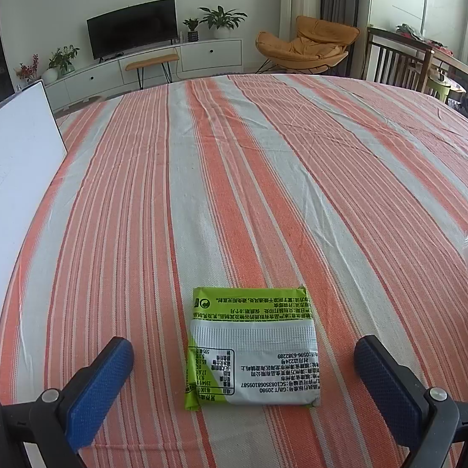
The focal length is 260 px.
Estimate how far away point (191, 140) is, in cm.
22.1
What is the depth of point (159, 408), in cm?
9.5
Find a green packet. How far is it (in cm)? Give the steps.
Pixel: (253, 348)
Endpoints: (187, 348), (317, 347)
Size in pixels = √((317 − 187)² + (348 − 347)²) = 130 px
Actual size ≈ 5.4 cm
Depth = focal length × actual size / size in pixels = 260 × 5.4 / 130 = 10.8 cm
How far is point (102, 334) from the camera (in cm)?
11.5
